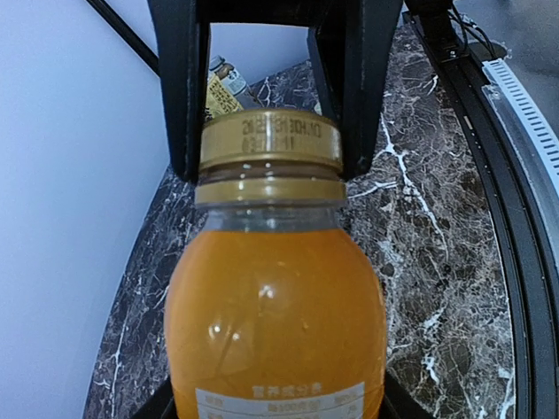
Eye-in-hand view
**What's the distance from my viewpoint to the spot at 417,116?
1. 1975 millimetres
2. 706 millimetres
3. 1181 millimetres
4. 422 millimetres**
4

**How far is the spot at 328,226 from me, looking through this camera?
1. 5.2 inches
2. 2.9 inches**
2

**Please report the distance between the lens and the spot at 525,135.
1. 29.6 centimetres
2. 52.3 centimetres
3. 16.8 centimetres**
1

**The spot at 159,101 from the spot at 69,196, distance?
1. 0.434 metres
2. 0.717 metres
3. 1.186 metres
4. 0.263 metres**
1

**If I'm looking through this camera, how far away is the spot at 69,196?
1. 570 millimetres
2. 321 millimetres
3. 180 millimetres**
1

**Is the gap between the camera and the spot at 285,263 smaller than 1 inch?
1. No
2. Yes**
1

